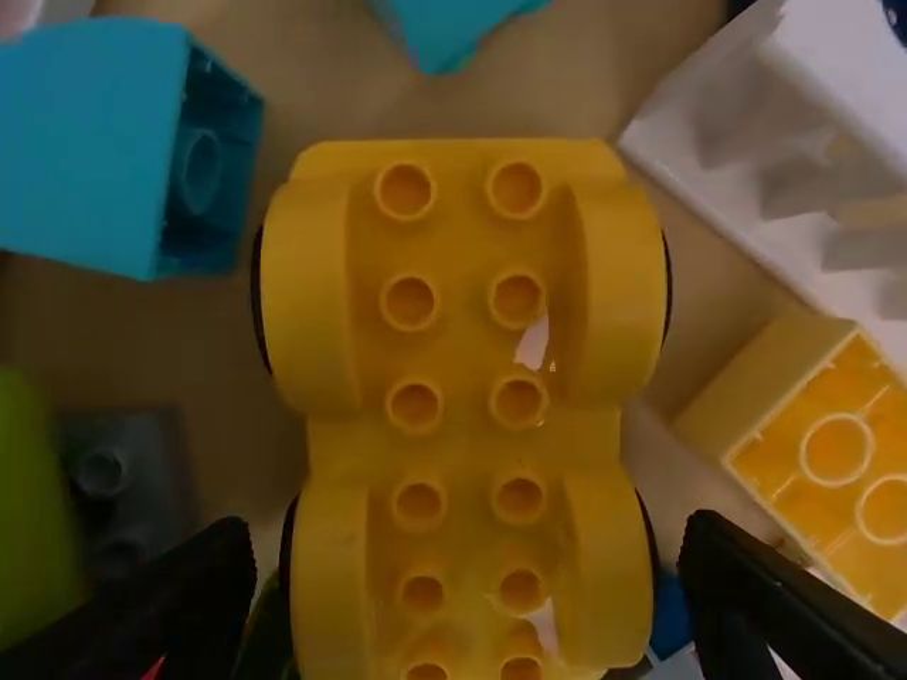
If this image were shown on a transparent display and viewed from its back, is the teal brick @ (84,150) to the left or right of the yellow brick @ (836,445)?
right
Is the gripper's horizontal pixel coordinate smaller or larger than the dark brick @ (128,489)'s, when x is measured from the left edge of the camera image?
larger
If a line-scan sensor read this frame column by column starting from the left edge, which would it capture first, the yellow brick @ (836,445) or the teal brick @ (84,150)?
the teal brick
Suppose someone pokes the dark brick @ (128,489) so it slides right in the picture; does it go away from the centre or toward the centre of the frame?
toward the centre
